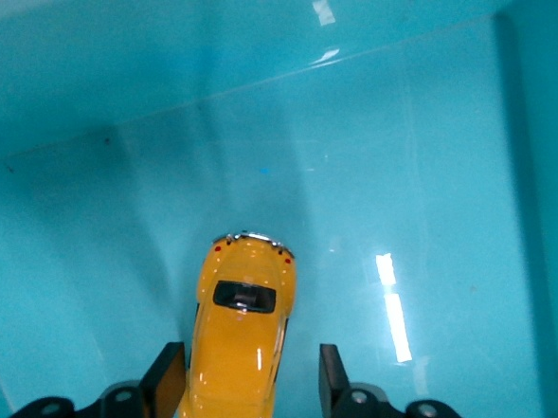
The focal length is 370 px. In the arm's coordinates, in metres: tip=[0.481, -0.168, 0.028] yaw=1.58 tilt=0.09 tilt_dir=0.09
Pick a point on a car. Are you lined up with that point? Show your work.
Car: pixel (237, 336)
Spot straight below the gripper: (253, 362)
Offset right in the image: about -0.006 m
Offset up in the image: about 0.018 m
Image right, in the arm's axes = (cos(yaw), sin(yaw)) = (cos(1.58), sin(1.58)) = (-0.009, 1.000)
Image up, in the arm's axes = (-sin(yaw), cos(yaw)) = (-1.000, -0.009)
Move = offset right * image right + offset up * image up = -0.006 * (-0.009, 1.000) + 0.018 * (-1.000, -0.009) = (-0.018, -0.006) m
Goal = tip + move = (0.481, -0.168) + (-0.018, -0.006) = (0.463, -0.174) m
Length of the move = sqrt((-0.018)^2 + (-0.006)^2) = 0.019 m
Lined up (within 0.02 m)? 0.019 < 0.02, so yes
